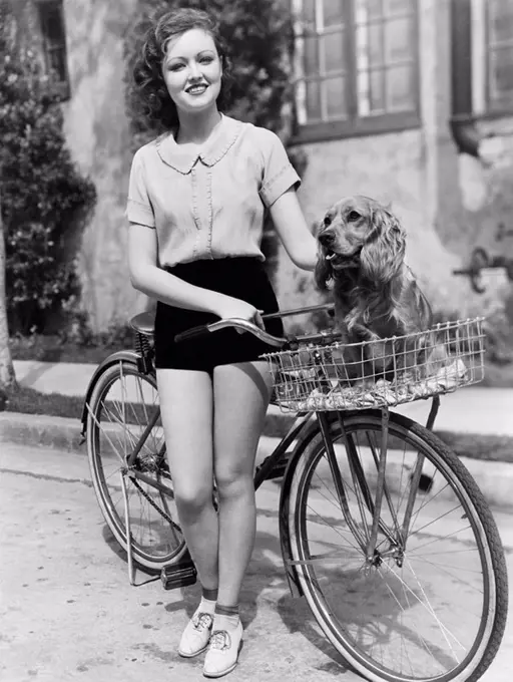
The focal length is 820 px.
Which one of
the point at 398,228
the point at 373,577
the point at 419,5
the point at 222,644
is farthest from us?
the point at 419,5

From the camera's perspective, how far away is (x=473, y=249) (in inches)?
248

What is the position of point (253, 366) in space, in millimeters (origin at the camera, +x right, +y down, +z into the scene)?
(-8, 79, 2521)

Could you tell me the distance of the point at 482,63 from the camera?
19.9 feet

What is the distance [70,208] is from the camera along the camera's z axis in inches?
347

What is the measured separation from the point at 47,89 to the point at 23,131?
532 mm

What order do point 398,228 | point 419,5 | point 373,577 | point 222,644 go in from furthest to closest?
point 419,5
point 373,577
point 222,644
point 398,228

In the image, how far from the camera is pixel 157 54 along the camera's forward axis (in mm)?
2533

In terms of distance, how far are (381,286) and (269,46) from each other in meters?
5.37

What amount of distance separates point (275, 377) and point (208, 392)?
0.74ft

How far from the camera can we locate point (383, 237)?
2.14 metres

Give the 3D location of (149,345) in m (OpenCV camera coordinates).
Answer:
(-0.41, 0.02, 3.12)

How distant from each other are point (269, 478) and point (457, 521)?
4.65ft

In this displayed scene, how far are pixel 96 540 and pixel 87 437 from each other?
511 millimetres

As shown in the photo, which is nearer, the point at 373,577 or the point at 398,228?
the point at 398,228

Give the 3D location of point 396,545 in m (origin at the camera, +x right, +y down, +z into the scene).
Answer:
(0.40, 0.59, 2.35)

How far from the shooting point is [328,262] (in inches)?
88.4

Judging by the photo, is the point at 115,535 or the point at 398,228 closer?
the point at 398,228

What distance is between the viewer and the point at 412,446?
2363 mm

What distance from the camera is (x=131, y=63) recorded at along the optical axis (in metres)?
7.45

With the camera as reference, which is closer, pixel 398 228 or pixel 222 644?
pixel 398 228

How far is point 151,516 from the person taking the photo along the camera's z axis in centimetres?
350

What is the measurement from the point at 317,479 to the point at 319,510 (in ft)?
3.39
